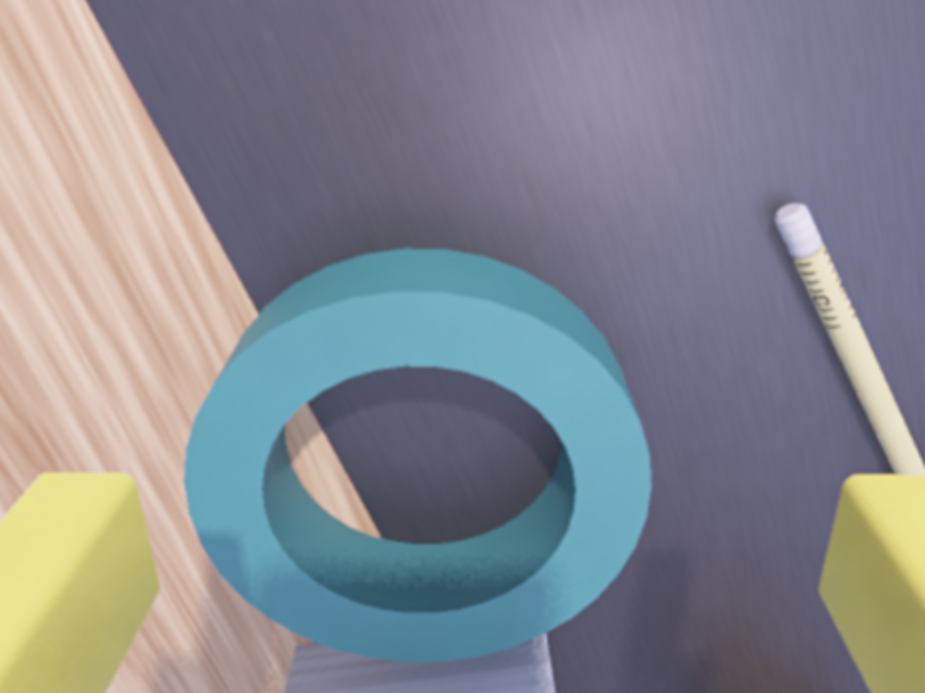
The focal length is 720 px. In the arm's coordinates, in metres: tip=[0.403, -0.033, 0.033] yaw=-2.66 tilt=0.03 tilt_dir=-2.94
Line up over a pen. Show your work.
Pen: pixel (848, 337)
Spot straight below the gripper: (482, 337)
Offset right in the picture ≈ 0.092 m
Offset up in the picture ≈ -0.011 m
Picture right, in the arm's axes = (cos(yaw), sin(yaw)) = (cos(-2.66), sin(-2.66)) = (-0.886, -0.463)
Picture up, in the arm's axes = (-sin(yaw), cos(yaw)) = (0.463, -0.886)
Move = offset right · picture right + offset up · picture up = 0.092 · (-0.886, -0.463) + (-0.011) · (0.463, -0.886) = (-0.087, -0.033) m
New position = tip + move = (0.403, -0.033) + (-0.087, -0.033) = (0.316, -0.066) m
Distance to move = √((-0.087)² + (-0.033)²) = 0.093 m
Already lined up (within 0.02 m)? 0.093 ≥ 0.02, so no
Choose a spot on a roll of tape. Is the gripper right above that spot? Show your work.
Roll of tape: pixel (385, 577)
Spot straight below the gripper: (482, 337)
Offset right in the picture ≈ -0.027 m
Offset up in the picture ≈ -0.080 m
Picture right, in the arm's axes = (cos(yaw), sin(yaw)) = (cos(-2.66), sin(-2.66)) = (-0.886, -0.463)
Picture up, in the arm's axes = (-sin(yaw), cos(yaw)) = (0.463, -0.886)
Move = offset right · picture right + offset up · picture up = -0.027 · (-0.886, -0.463) + (-0.080) · (0.463, -0.886) = (-0.013, 0.083) m
New position = tip + move = (0.403, -0.033) + (-0.013, 0.083) = (0.390, 0.050) m
Distance to move = √((-0.013)² + 0.083²) = 0.084 m
Lined up (within 0.02 m)? 0.084 ≥ 0.02, so no
